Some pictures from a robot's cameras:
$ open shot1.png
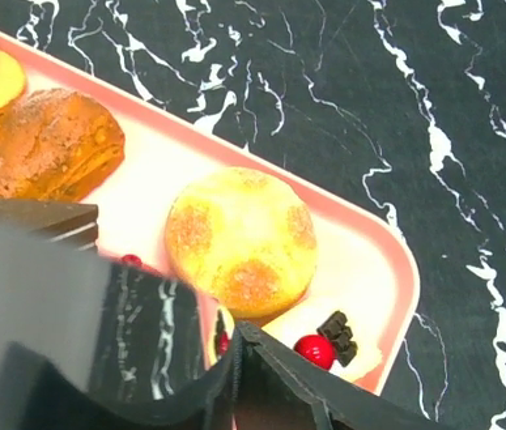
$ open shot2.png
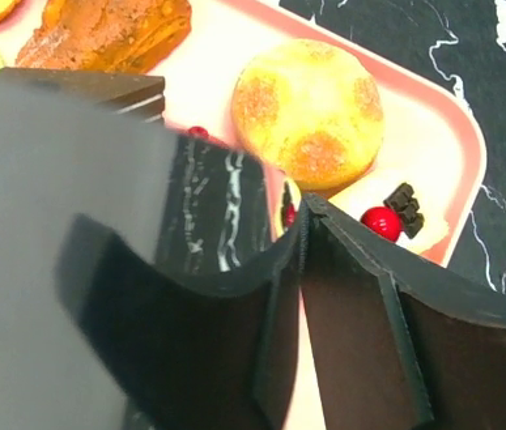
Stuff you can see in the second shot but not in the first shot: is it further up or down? Down
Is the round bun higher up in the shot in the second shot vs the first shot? Yes
